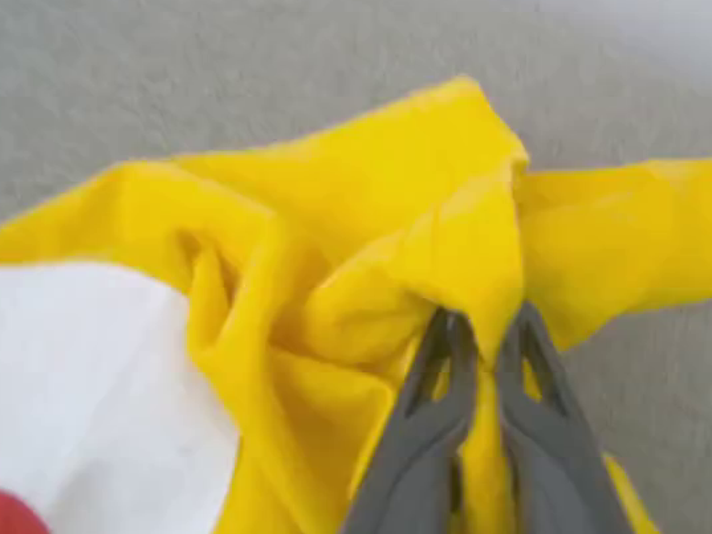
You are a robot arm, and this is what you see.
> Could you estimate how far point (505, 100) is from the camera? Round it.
22 cm
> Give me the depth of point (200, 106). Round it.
22 cm
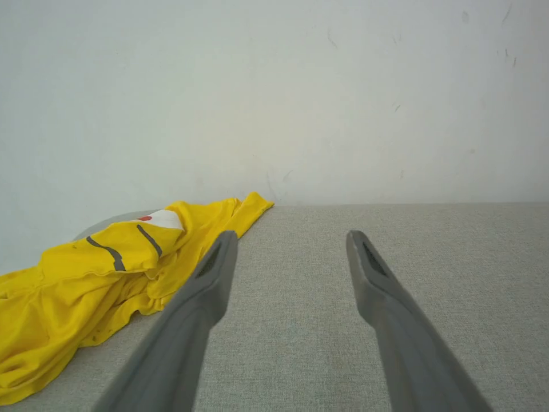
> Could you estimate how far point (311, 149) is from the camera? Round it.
53 cm
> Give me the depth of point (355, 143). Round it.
51 cm
